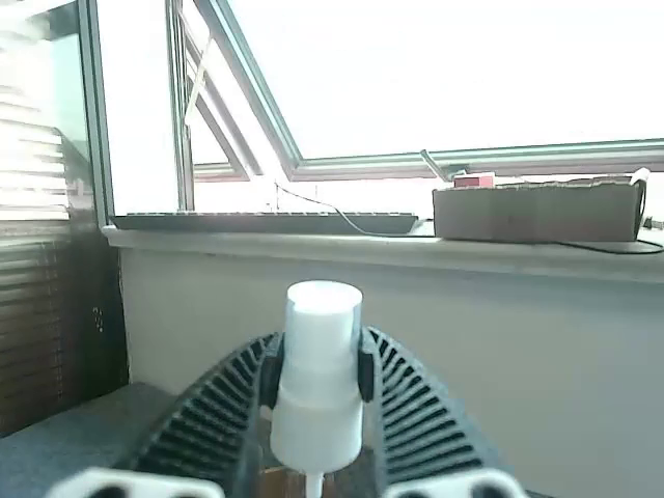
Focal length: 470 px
Prompt: Which of the point at (243, 81) and the point at (243, 266) is at the greater distance from the camera?
Response: The point at (243, 81).

Prompt: How far does the camera sit from the point at (610, 359)?
Response: 44.5 centimetres.

Prompt: Estimate depth: the point at (355, 180).
Response: 111.9 centimetres.

Prompt: In terms of distance to the camera, which is greater: the point at (215, 105) or the point at (350, 32)?
Response: The point at (215, 105).

Prompt: Say how far the point at (215, 105) is from the point at (350, 32).
Response: 42.3 centimetres.

Prompt: Measure the point at (55, 27) to the point at (243, 81), straight line.
Response: 40.0 centimetres.

Prompt: distance camera the point at (55, 27)
Response: 70.4 centimetres.

